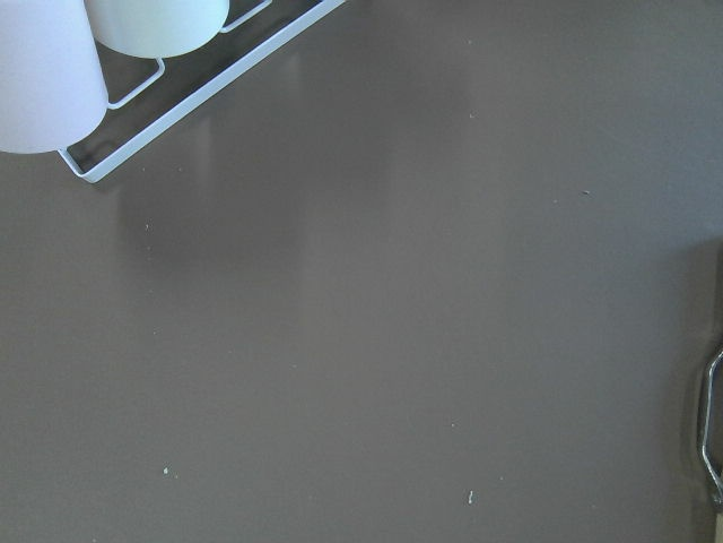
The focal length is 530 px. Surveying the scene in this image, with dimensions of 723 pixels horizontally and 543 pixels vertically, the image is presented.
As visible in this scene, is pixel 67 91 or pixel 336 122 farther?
pixel 336 122

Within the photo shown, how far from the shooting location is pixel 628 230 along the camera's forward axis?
34.1 cm

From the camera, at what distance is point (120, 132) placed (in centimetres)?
34.5

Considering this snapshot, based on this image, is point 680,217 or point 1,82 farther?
point 680,217

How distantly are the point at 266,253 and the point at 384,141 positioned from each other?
0.351 feet

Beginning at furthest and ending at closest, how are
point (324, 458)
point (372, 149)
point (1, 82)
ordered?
point (372, 149) > point (324, 458) > point (1, 82)

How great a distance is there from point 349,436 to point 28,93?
246 millimetres

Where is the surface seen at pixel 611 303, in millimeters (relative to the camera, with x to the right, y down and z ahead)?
(159, 19, 336)

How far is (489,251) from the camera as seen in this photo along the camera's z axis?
1.111 feet

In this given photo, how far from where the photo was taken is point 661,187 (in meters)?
0.34

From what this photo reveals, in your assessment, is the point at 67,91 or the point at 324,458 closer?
the point at 67,91

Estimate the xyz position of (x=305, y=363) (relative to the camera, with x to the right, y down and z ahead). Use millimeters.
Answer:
(-35, 56, 329)

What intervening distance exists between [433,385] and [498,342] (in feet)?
0.16

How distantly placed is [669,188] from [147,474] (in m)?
0.38

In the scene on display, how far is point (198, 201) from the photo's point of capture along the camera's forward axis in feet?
1.12

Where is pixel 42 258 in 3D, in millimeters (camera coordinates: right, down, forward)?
(-204, -10, 335)

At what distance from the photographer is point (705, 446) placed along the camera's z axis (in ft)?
1.06

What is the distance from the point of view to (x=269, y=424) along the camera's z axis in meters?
0.33

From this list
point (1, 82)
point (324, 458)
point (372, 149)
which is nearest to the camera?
point (1, 82)

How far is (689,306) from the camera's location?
1.103ft

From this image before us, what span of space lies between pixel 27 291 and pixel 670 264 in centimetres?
41.2

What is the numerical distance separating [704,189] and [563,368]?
0.15 m

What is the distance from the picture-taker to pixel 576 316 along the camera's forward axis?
33.5cm
